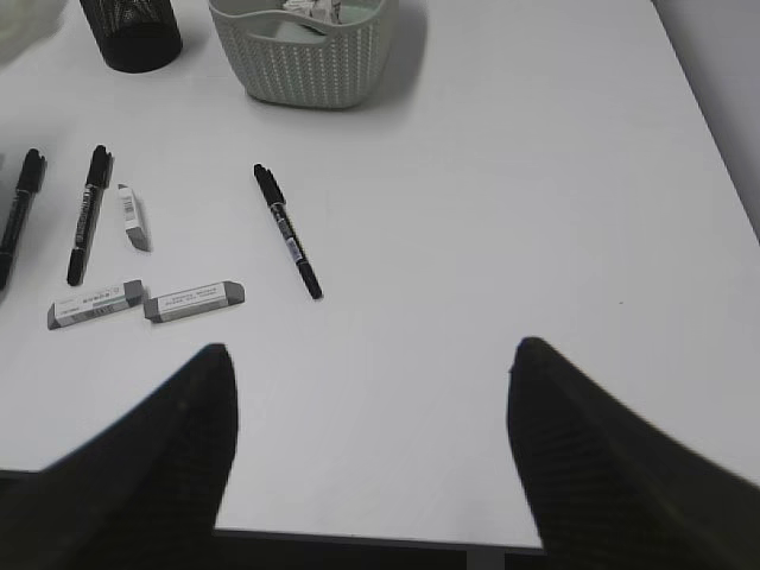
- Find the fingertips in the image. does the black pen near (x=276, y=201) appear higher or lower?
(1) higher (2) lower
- 1
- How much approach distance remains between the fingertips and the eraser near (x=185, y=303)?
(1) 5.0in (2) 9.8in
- 2
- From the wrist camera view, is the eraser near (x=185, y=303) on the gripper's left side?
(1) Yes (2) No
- 1
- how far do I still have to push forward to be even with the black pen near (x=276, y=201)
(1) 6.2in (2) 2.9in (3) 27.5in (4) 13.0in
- 4
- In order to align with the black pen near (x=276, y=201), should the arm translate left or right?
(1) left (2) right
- 1
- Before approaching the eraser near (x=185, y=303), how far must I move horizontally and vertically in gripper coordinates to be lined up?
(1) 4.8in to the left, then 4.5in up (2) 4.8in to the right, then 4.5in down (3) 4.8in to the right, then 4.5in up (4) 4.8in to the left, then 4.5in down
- 4
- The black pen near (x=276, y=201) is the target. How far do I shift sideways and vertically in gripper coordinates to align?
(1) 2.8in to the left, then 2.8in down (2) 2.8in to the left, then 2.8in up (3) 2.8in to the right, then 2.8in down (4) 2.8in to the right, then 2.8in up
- 1
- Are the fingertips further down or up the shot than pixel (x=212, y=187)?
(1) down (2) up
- 1
